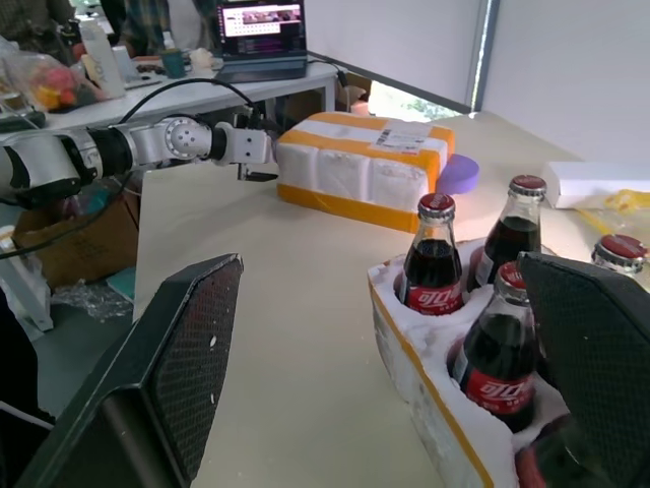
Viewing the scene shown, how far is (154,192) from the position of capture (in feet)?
2.369

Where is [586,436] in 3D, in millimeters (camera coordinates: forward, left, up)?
(75, -50, -36)

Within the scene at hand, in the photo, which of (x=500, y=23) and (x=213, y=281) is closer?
(x=213, y=281)

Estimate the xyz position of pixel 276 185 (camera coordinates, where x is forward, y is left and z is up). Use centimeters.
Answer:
(65.3, 7.2, 9.6)

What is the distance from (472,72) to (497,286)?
0.934 meters

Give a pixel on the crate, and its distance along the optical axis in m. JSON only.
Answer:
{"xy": [427, 406], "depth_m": 0.288}

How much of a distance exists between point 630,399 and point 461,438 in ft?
0.662

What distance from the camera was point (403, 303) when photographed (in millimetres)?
339

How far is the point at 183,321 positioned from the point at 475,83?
3.619ft

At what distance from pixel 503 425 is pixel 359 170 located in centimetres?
38.4

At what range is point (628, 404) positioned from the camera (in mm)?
65

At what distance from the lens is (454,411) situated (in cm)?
24.9

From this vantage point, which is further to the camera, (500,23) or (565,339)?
(500,23)

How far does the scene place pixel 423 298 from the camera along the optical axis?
324mm

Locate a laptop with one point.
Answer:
(262,32)

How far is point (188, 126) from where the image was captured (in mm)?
521

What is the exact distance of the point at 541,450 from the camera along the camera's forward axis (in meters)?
0.207

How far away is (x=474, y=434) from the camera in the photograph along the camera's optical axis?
0.235 m

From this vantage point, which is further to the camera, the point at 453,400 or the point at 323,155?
the point at 323,155
